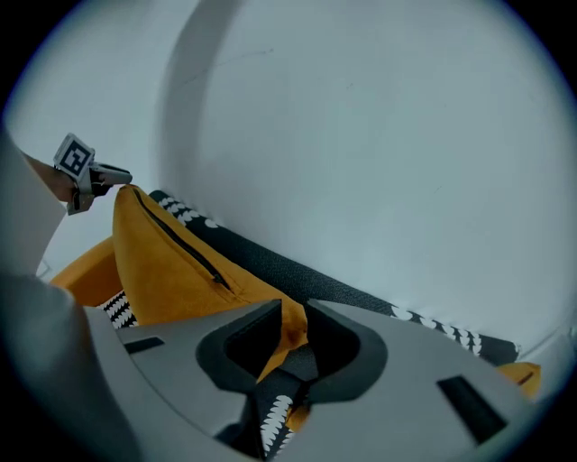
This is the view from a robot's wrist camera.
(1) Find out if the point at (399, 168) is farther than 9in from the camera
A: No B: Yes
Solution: A
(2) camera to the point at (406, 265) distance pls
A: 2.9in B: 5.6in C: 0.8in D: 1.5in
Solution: B
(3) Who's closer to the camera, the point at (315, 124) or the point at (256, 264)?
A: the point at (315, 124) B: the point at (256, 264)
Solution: A
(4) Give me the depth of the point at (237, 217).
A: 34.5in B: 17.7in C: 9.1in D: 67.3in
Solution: C
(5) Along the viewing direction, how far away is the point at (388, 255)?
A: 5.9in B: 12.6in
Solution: A
